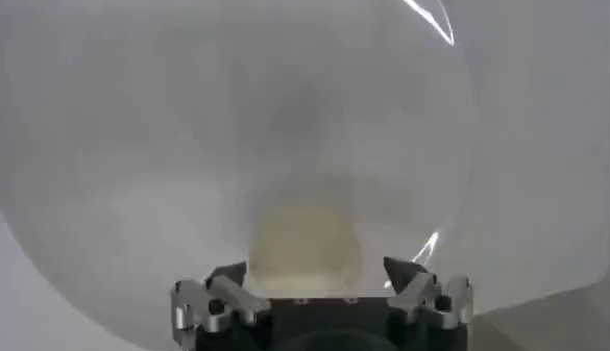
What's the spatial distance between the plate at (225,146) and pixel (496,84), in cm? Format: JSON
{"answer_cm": 23.7}

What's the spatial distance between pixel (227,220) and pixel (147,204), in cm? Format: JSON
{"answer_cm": 5.3}

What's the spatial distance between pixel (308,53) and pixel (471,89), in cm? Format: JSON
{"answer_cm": 14.5}

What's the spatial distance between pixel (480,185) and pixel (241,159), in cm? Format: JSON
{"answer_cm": 20.9}

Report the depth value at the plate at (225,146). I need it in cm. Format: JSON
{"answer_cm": 23.2}

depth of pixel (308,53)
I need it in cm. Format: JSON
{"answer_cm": 24.3}

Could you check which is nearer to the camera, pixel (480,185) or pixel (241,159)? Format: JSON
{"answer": "pixel (241,159)"}

